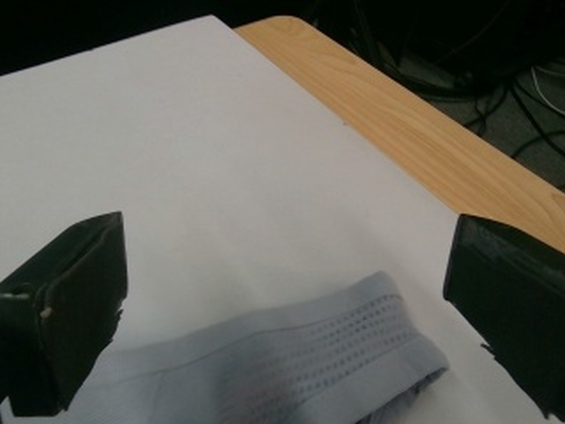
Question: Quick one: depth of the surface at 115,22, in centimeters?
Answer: That's 44.3 cm.

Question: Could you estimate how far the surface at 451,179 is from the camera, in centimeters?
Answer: Looks like 28.5 cm.

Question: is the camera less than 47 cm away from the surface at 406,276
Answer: yes

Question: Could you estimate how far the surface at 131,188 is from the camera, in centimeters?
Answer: Its depth is about 23.5 cm.

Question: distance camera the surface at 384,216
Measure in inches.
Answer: 9.3 in or so.

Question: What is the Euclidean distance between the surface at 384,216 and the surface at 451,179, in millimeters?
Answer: I'd say 81 mm.

